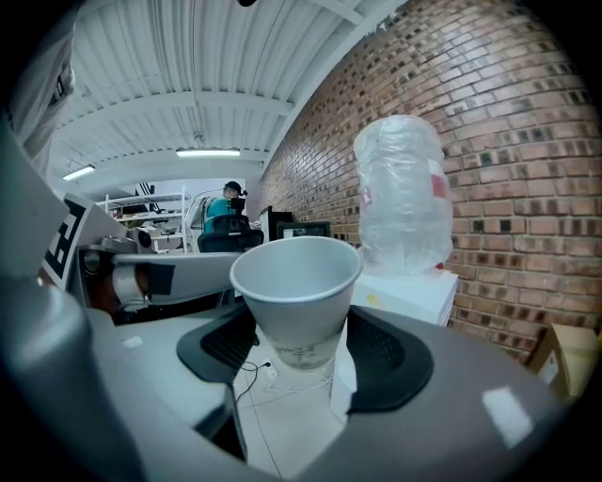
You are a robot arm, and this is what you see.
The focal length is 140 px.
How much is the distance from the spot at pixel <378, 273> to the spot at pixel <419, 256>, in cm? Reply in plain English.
roughly 12 centimeters
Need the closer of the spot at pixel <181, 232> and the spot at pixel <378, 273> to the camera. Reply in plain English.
The spot at pixel <378, 273> is in front.
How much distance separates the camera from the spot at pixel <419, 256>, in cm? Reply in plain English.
About 28 centimeters from the camera.
